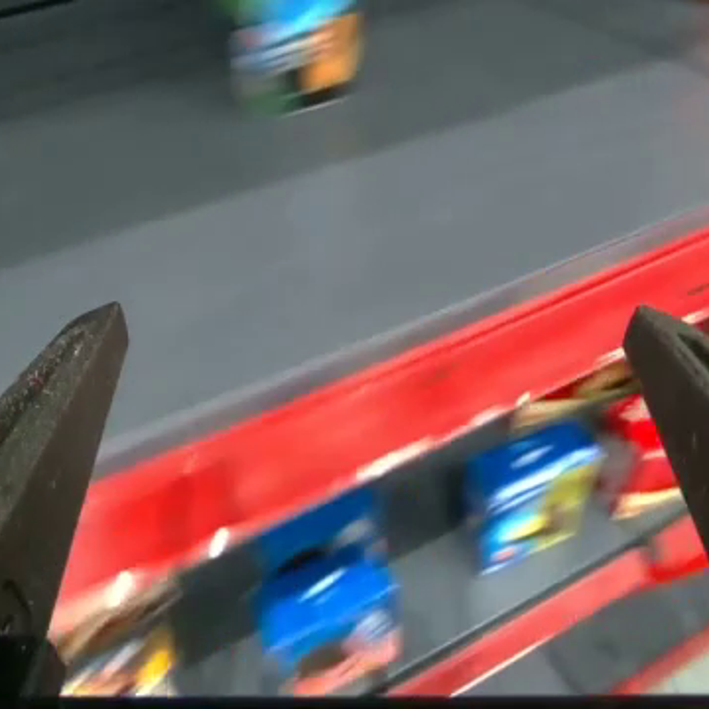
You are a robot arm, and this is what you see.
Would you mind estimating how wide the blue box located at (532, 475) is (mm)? 112
